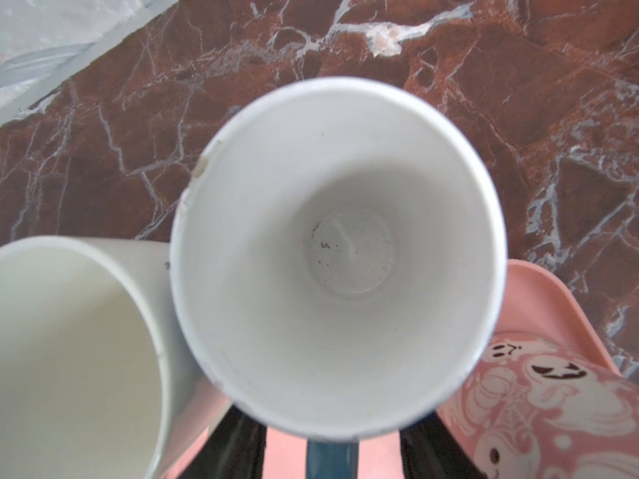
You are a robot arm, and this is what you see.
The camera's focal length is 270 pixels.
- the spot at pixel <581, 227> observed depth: 14.2 centimeters
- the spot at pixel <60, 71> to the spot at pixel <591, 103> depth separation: 7.8 centimeters
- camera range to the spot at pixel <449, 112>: 15.8 centimeters
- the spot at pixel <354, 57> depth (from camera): 17.1 centimeters
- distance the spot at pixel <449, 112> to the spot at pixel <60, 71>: 29.1 centimeters
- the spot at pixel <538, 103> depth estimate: 14.8 centimeters
